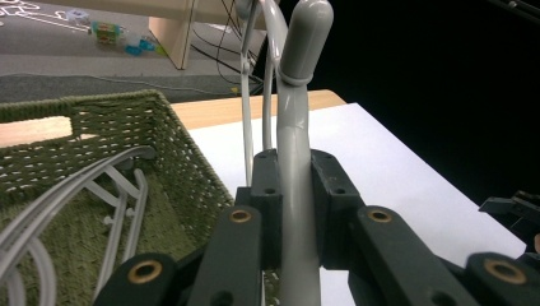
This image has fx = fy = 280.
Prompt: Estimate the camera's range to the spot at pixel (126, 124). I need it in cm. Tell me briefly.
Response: Seen from the camera, the spot at pixel (126, 124) lies at a depth of 32.1 cm.

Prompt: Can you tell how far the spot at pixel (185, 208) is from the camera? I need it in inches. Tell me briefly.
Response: The z-distance from the camera to the spot at pixel (185, 208) is 12.7 in.

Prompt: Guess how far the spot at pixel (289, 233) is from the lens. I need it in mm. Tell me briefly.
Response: In this image, the depth of the spot at pixel (289, 233) is roughly 85 mm.

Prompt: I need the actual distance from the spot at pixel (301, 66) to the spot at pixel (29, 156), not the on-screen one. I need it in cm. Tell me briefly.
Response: From the spot at pixel (301, 66) to the spot at pixel (29, 156) it is 30.4 cm.

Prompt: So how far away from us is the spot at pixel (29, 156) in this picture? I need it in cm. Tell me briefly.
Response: The distance between the lens and the spot at pixel (29, 156) is 27.4 cm.

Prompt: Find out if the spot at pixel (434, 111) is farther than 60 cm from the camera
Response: Yes

